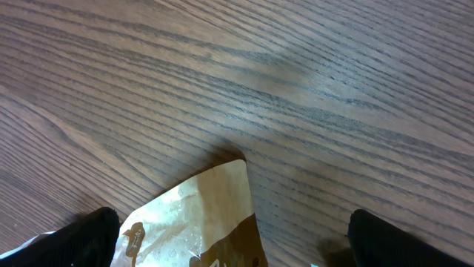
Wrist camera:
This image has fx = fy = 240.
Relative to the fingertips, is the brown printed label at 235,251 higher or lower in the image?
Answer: lower
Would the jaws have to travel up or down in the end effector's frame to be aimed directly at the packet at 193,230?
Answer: down
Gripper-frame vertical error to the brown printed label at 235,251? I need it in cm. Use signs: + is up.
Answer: -6.4
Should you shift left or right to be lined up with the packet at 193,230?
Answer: left
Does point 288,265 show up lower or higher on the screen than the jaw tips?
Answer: lower
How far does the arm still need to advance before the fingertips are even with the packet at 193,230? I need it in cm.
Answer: 3.4
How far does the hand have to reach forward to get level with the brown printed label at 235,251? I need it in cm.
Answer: 3.8
